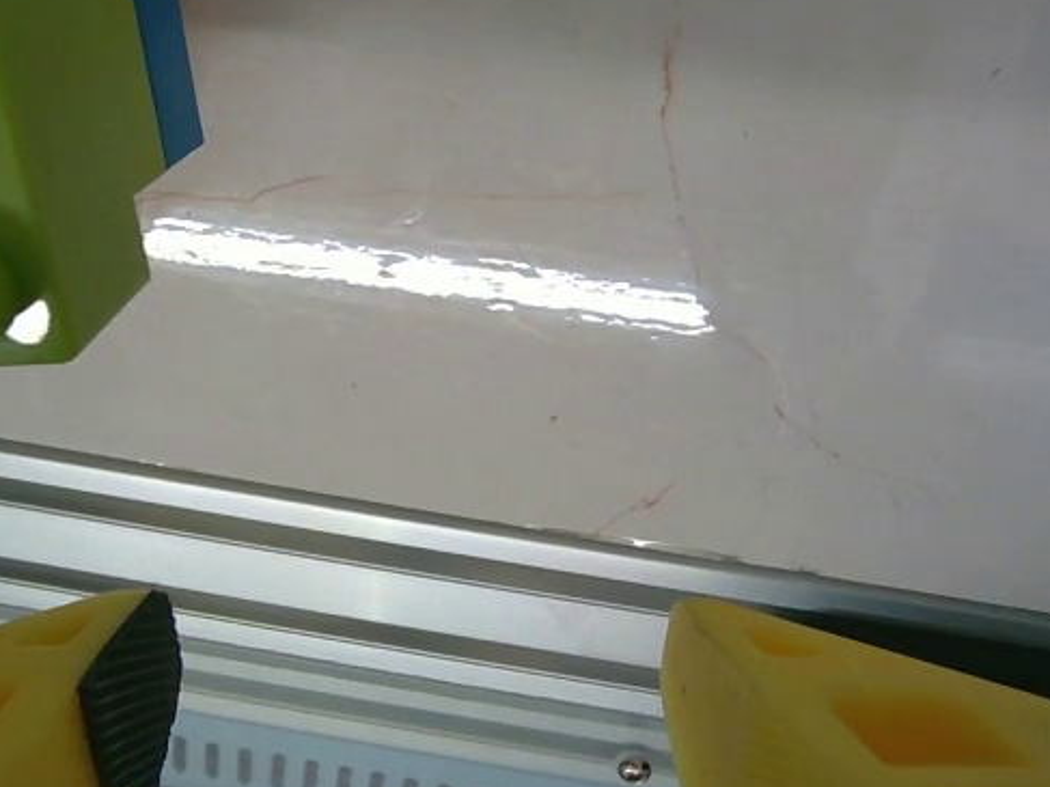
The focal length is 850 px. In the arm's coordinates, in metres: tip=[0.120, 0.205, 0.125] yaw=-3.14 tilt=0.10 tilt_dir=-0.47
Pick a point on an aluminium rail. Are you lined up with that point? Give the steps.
Aluminium rail: at (367, 557)
Where the gripper would land: (459, 274)
Offset right in the image ≈ -0.023 m
Offset up in the image ≈ -0.086 m
Image right, in the arm's axes = (cos(yaw), sin(yaw)) = (cos(-3.14), sin(-3.14)) = (-1.000, -0.002)
Image up, in the arm's axes = (-sin(yaw), cos(yaw)) = (0.002, -1.000)
Move = offset right * image right + offset up * image up = -0.023 * (-1.000, -0.002) + (-0.086) * (0.002, -1.000) = (0.023, 0.086) m
New position = tip + move = (0.120, 0.205) + (0.023, 0.086) = (0.143, 0.291) m
Length of the move = sqrt(0.023^2 + 0.086^2) = 0.089 m
Lined up (within 0.02 m)? 0.089 >= 0.02, so no
